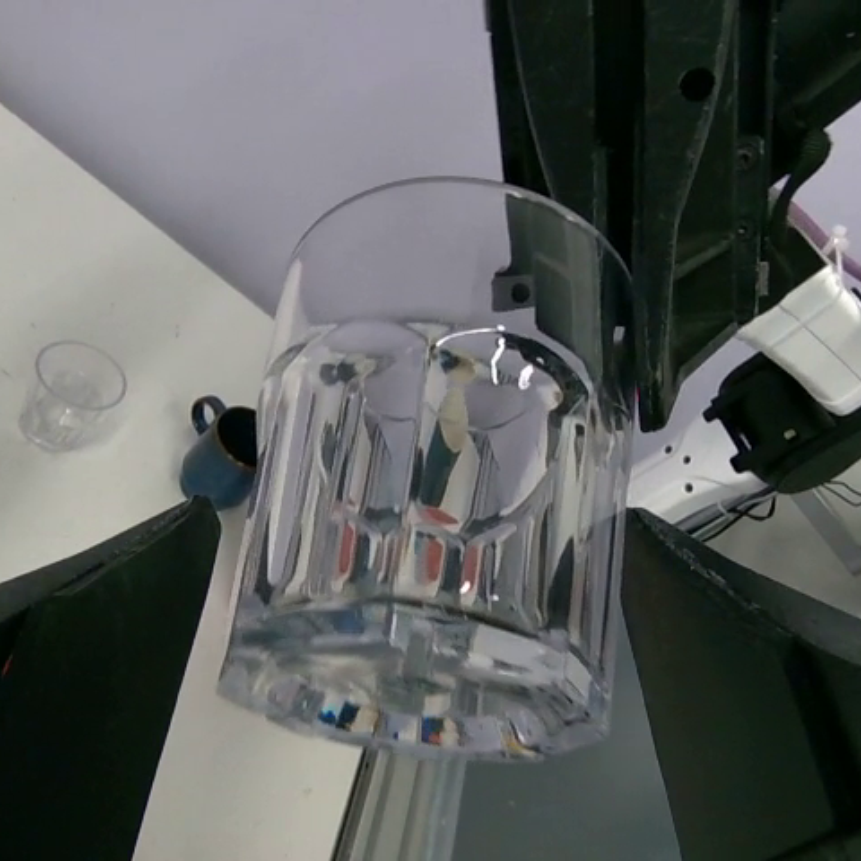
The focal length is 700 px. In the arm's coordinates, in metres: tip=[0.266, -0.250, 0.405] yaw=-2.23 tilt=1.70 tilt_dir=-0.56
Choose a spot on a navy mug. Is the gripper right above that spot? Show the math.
Navy mug: at (217, 470)
Where the gripper would land: (412, 518)
Offset right in the image ≈ 0.032 m, ignoring height (the point only appears left of the landing spot because of the viewpoint)
Offset up in the image ≈ 0.300 m
Image right, in the arm's axes = (cos(yaw), sin(yaw)) = (cos(-2.23), sin(-2.23)) = (-0.612, -0.790)
Image up, in the arm's axes = (-sin(yaw), cos(yaw)) = (0.790, -0.612)
Move = offset right * image right + offset up * image up = 0.032 * (-0.612, -0.790) + 0.300 * (0.790, -0.612) = (0.217, -0.209) m
New position = tip + move = (0.266, -0.250) + (0.217, -0.209) = (0.483, -0.459) m
Distance to move = sqrt(0.217^2 + (-0.209)^2) = 0.301 m
Lined up (within 0.02 m)? 0.301 >= 0.02, so no
